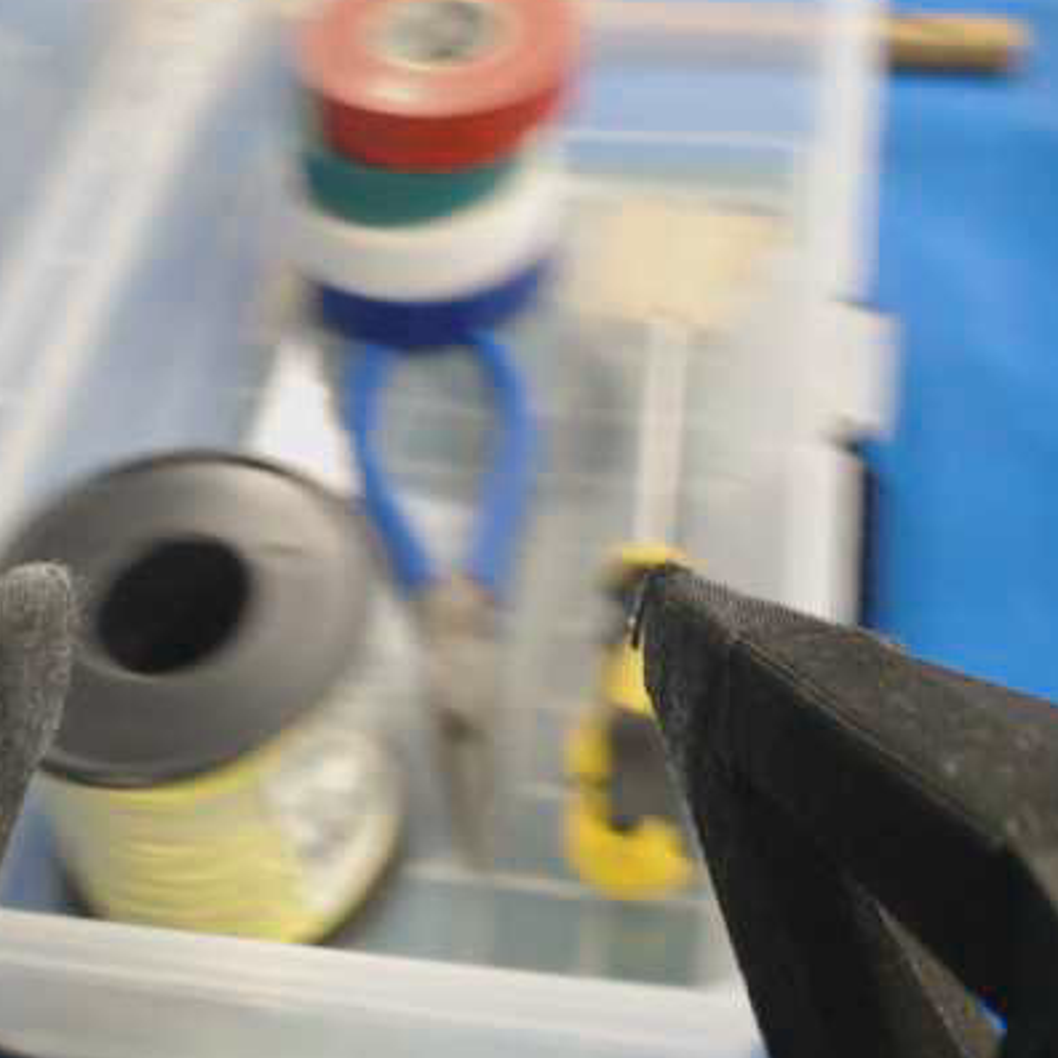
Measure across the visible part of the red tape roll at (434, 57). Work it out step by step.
Real span ≈ 7.0 cm
Opposite edges: (300, 62), (573, 62)
Span in pixels = 573 - 300 = 273 px
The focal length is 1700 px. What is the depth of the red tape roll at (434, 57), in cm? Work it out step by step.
Distance = focal length · real span / span in pixels = 1700 · 7.0 / 273 = 43.6 cm
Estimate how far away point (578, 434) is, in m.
0.457
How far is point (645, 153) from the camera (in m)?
0.521
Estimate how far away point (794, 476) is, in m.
0.350
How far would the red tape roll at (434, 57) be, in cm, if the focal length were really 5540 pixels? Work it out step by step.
Distance = focal length · real span / span in pixels = 5540 · 7.0 / 273 = 142.1 cm
